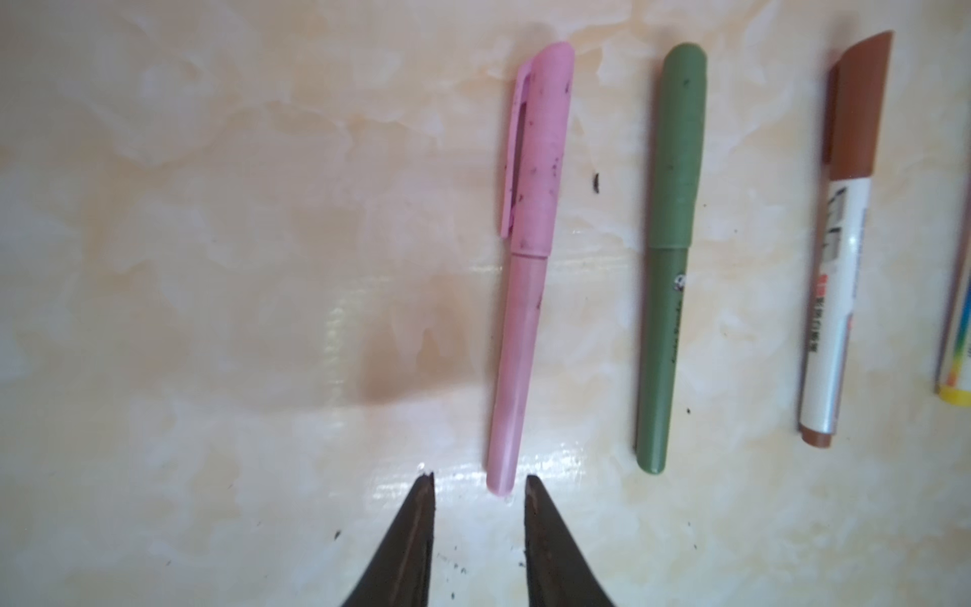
Q: Swinging the camera to the left, is the green pen located at (679, 137) lost from view later or earlier than the middle of the current shot?
A: earlier
Q: Does the left side of the frame lie nearer to the green pen located at (679, 137) than the right side does?
A: no
